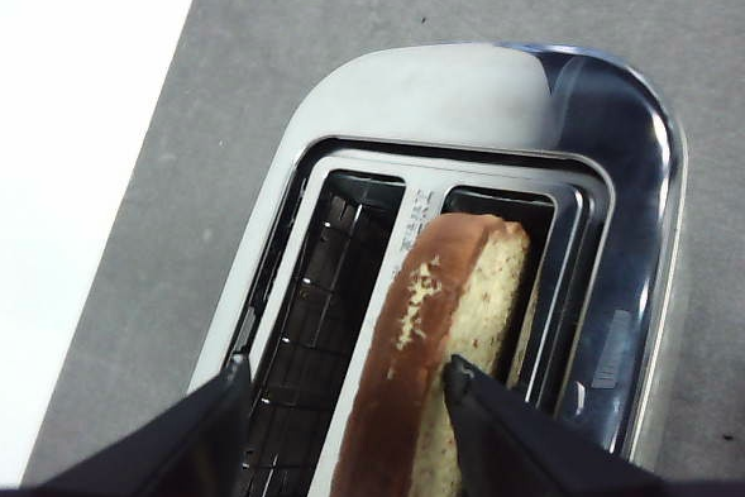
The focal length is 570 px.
How much space is there between your fingertips and the toaster at x=593, y=108? Measure in inches. -> 4.9 in
